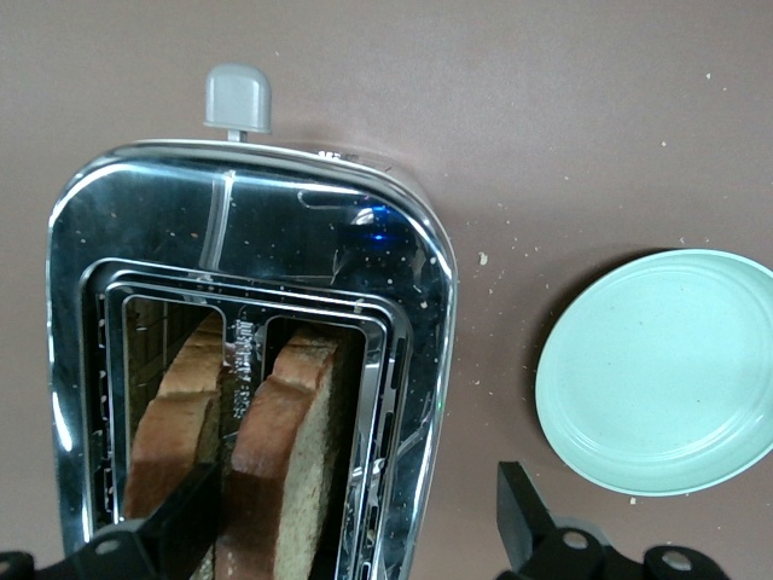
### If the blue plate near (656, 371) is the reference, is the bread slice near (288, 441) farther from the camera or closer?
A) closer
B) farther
A

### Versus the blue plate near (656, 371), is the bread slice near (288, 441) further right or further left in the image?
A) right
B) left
B

